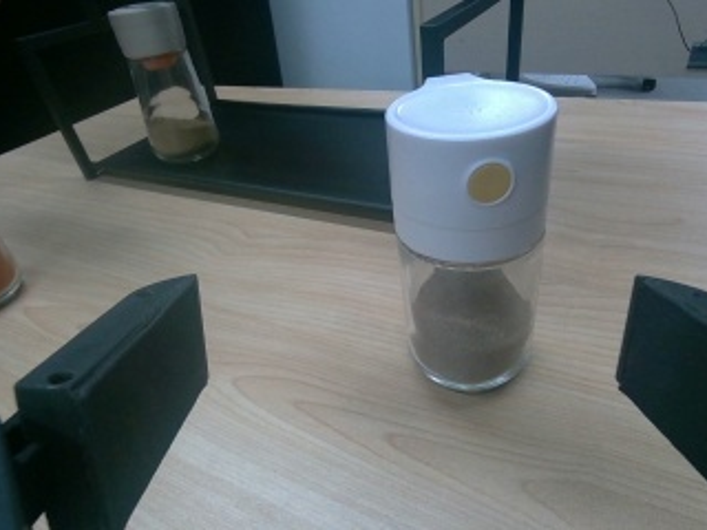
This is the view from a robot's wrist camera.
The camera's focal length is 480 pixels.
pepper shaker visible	YES
